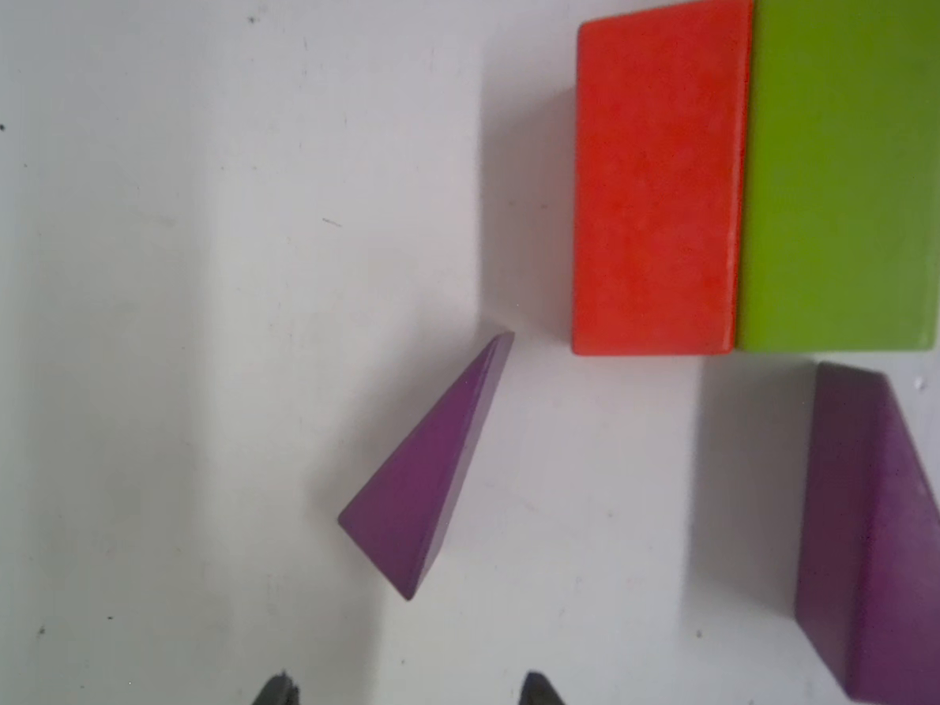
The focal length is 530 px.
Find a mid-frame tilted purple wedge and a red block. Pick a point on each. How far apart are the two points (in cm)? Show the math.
Mid-frame tilted purple wedge: at (419, 482), depth ≈ 12.2 cm
Red block: at (656, 170), depth ≈ 9.9 cm
Difference in the image plane ≈ 7.2 cm
Depth difference = 12.2 − 9.9 = 2.3 cm
Distance = √(difference in the image plane² + depth difference²) = √(7.2² + 2.3²) = 7.6 cm
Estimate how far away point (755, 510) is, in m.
0.13
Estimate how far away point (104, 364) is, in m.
0.19
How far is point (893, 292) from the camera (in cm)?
9.0
